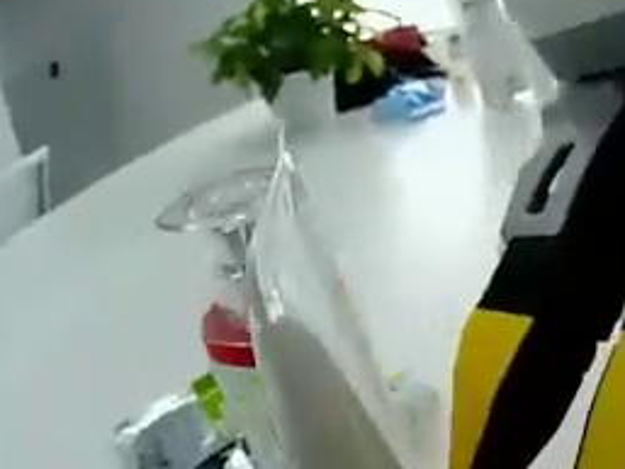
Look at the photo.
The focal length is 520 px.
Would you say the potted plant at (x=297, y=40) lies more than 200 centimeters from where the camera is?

no

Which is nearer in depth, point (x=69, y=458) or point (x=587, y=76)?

point (x=587, y=76)

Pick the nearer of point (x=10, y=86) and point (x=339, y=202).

point (x=339, y=202)

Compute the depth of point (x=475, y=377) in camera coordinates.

10.4 centimeters

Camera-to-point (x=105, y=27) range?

259.9 centimeters

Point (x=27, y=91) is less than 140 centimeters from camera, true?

no

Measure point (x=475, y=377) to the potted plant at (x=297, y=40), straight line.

95.3 centimeters

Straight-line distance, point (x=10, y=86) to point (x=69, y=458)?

348.7 centimeters

